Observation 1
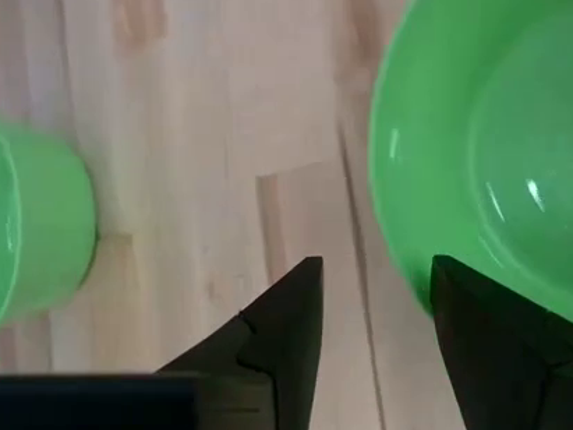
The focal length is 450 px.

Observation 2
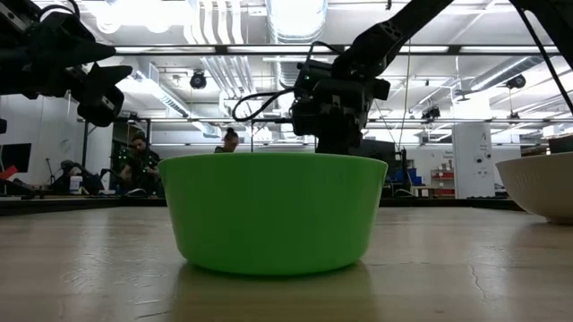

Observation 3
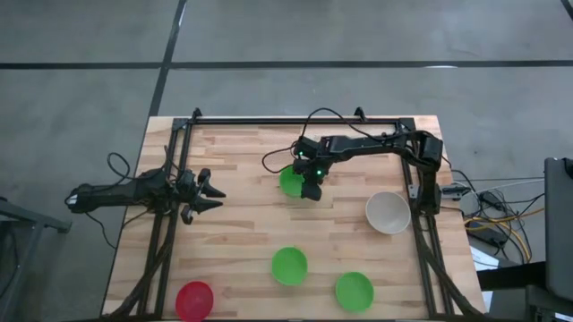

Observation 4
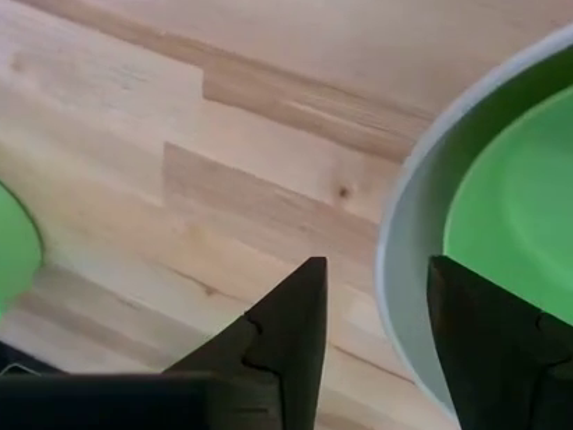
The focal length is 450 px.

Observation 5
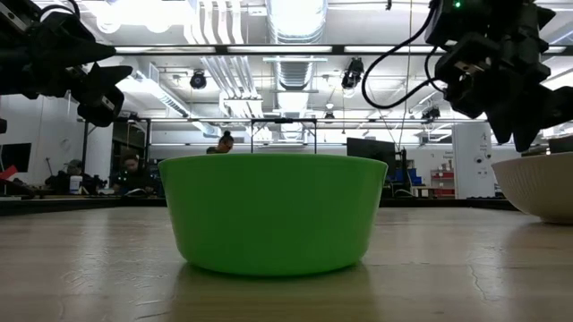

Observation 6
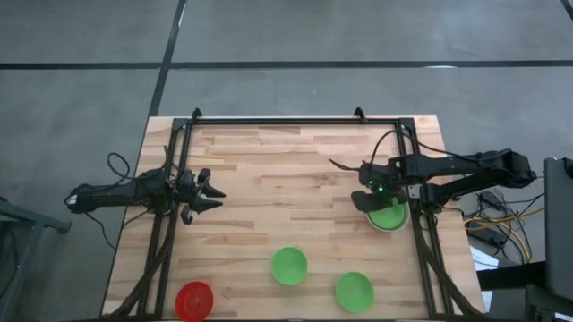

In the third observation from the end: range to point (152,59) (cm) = 20.9
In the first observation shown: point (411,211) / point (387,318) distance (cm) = 5.2
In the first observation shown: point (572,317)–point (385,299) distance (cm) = 6.2
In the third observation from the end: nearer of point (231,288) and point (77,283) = point (231,288)
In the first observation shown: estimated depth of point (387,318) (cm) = 16.1
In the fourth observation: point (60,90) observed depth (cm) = 24.3
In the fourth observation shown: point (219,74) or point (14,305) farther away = point (14,305)
